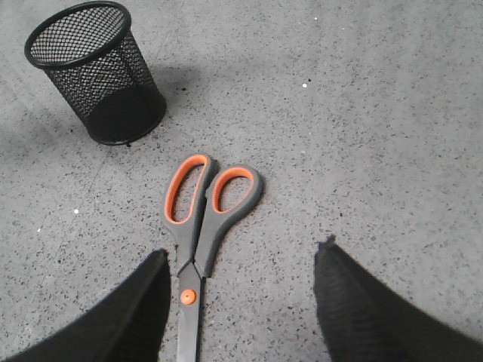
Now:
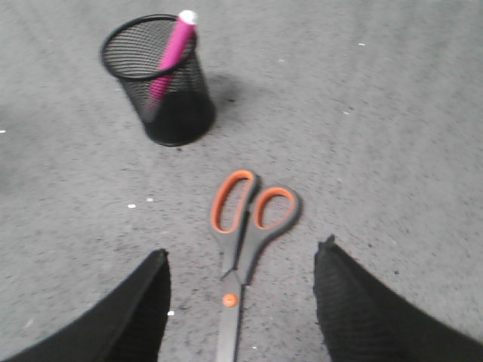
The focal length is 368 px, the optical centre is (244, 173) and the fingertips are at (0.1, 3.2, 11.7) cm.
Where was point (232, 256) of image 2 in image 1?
[189, 248]
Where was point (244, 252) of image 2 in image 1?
[202, 241]
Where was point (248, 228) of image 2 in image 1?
[206, 215]
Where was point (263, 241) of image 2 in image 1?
[223, 227]
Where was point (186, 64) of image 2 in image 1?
[122, 45]
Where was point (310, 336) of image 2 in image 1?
[283, 324]
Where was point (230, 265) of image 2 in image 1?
[187, 258]
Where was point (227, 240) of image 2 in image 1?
[183, 231]
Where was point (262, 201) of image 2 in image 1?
[219, 185]
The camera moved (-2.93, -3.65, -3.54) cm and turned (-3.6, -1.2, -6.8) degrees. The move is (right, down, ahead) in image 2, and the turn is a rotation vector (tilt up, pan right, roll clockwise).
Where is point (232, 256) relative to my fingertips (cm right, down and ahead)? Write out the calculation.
Match in image 1: (189, 248)
Lens distortion: small
With the camera's turn undone = (189, 248) rotated by (3.6, 1.2, 6.8) degrees = (190, 218)
Shift in x = 190 - 232 = -42 px
Pixels from centre = 190 - 244 = -54 px
Depth = (focal length * move right - pixels from centre * move ahead) / shift = (368 * (-2.93) - (-54) * (-3.54)) / (-42) = (-1078.24 - 191.16) / (-42) = -1269.4 / (-42) = 30.2 cm
Right of the camera = (x - centre x) * depth / focal length = (232 - 244) * 30.2 / 368 = -1.0 cm
Down from the camera = (y - centre y) * depth / focal length = (256 - 173) * 30.2 / 368 = 6.8 cm
From the fingertips = (right, down, depth) - fingertips = (-1.0, 6.8, 30.2) - (0.1, 3.2, 11.7) = (-1.1, 3.6, 18.5) cm
If I closed now, would that point be between the fingertips? no
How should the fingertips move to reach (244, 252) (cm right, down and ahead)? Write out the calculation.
Match in image 1: (202, 241)
Lens distortion: small
With the camera's turn undone = (202, 241) rotated by (3.6, 1.2, 6.8) degrees = (204, 212)
Shift in x = 204 - 244 = -40 px
Pixels from centre = 204 - 244 = -40 px
Depth = (focal length * move right - pixels from centre * move ahead) / shift = (368 * (-2.93) - (-40) * (-3.54)) / (-40) = (-1078.24 - 141.6) / (-40) = -1219.84 / (-40) = 30.5 cm
Right of the camera = (x - centre x) * depth / focal length = (244 - 244) * 30.5 / 368 = 0.0 cm
Down from the camera = (y - centre y) * depth / focal length = (252 - 173) * 30.5 / 368 = 6.5 cm
From the fingertips = (right, down, depth) - fingertips = (0.0, 6.5, 30.5) - (0.1, 3.2, 11.7) = (-0.1, 3.3, 18.8) cm
If I closed now, would that point be between the fingertips? no
